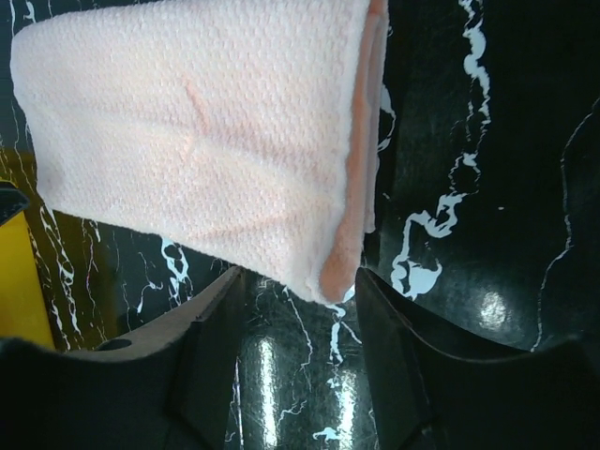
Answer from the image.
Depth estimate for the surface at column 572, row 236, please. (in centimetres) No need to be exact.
14 centimetres
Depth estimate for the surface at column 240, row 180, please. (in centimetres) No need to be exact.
19 centimetres
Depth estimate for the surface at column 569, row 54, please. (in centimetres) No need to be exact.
13 centimetres
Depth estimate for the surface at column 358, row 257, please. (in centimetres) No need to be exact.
18 centimetres
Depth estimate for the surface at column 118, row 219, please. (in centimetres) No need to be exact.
26 centimetres
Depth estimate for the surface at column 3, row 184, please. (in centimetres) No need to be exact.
25 centimetres
